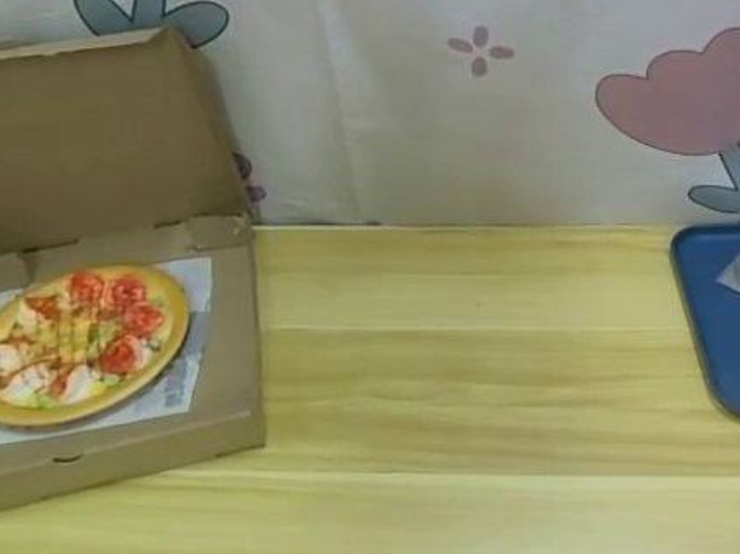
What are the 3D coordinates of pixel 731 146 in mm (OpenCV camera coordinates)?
(314, -123, 653)

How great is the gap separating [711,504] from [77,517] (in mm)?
422

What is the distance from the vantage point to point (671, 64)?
1.925 feet

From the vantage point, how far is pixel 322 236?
30.54 inches

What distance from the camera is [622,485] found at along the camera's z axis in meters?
0.554

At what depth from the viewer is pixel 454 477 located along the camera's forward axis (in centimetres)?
57.5

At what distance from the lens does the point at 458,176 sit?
2.342 ft

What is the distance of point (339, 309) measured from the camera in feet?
2.312

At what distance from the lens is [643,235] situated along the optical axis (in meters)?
0.726

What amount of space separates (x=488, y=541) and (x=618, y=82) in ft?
1.248

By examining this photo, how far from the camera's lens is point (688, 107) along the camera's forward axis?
61.9 cm

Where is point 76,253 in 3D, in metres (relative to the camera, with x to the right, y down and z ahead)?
(-0.266, -0.029, 0.801)

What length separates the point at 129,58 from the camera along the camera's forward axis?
2.049 feet

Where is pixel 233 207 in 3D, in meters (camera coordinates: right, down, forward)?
(-0.127, -0.076, 0.789)

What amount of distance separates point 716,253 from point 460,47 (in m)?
0.313
